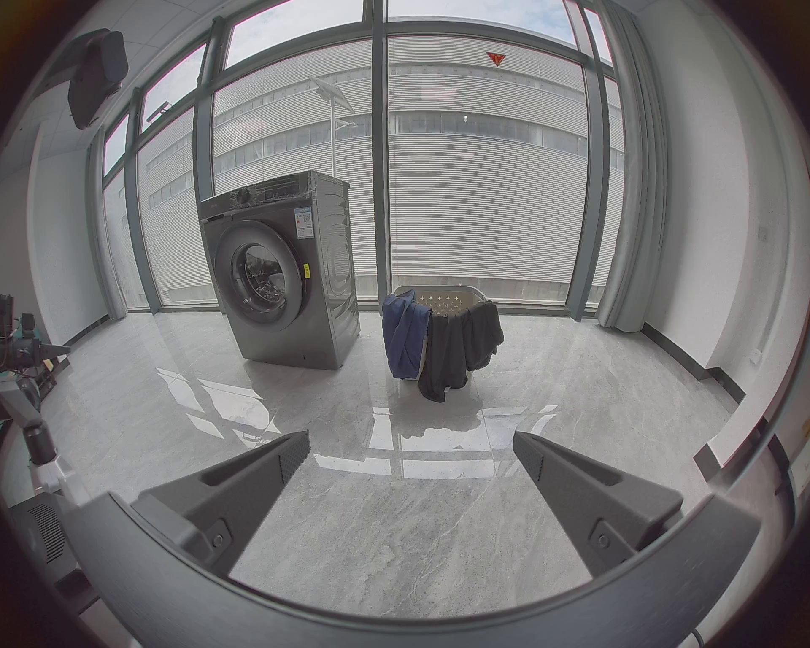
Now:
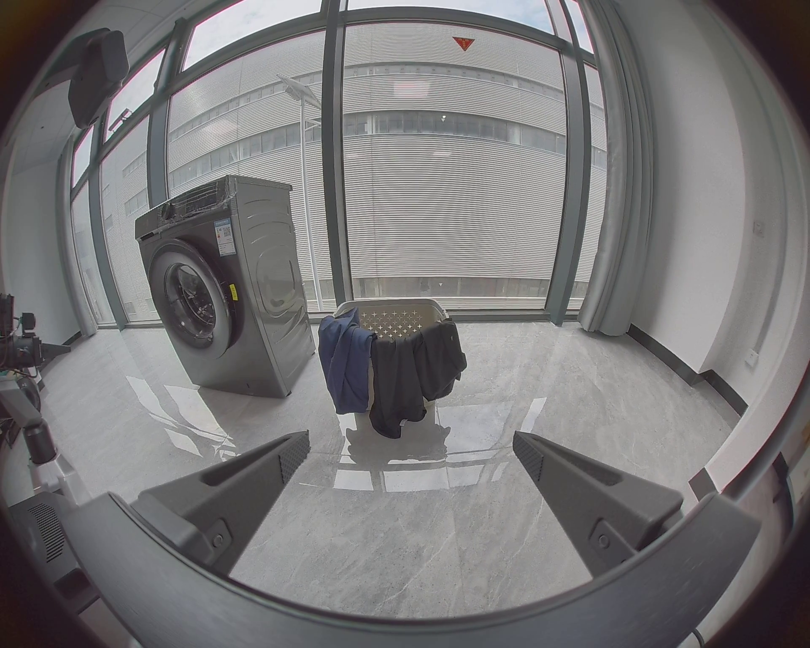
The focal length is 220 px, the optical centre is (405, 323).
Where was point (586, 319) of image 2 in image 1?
[603, 316]
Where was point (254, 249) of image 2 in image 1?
[326, 235]
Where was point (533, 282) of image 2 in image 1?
[552, 286]
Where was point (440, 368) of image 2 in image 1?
[482, 341]
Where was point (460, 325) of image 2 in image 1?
hidden
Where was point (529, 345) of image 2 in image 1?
[550, 335]
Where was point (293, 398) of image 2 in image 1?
[345, 369]
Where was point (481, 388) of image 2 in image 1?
[511, 367]
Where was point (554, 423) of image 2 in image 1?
[574, 398]
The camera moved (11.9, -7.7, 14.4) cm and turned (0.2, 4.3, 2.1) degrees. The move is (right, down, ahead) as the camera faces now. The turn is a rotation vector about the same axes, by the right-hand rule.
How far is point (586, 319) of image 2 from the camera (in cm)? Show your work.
In image 1: (603, 316)
Lens distortion: too large to triangulate
Depth ≈ 125.1 cm
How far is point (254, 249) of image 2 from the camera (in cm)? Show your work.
In image 1: (326, 235)
Lens distortion: too large to triangulate
Depth ≈ 61.3 cm
